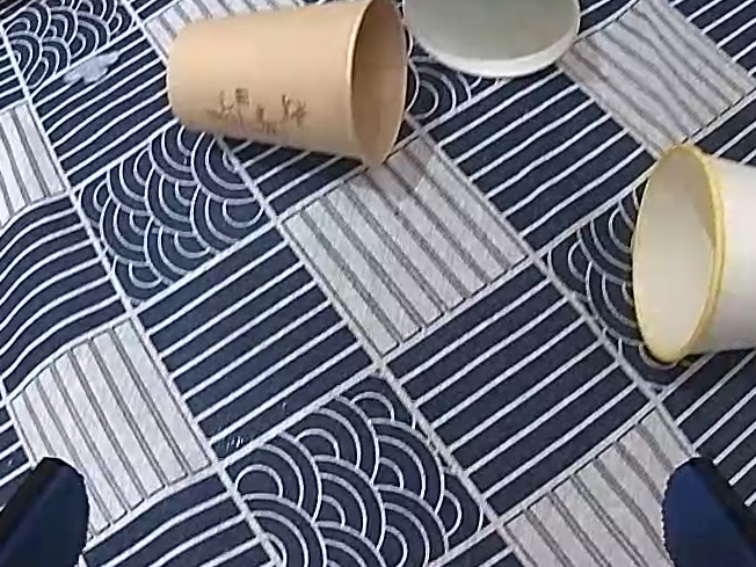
Input: Let me know the length of the brown paper cup at (x=305, y=78).
Output: 9.9 cm.
Input: How far should the jaws open to grab the brown paper cup at (x=305, y=78)?
Output: It measures about 5.2 cm.
Input: Out of the white cup at (x=743, y=256) and the brown paper cup at (x=305, y=78), which is closer in?
Output: the white cup
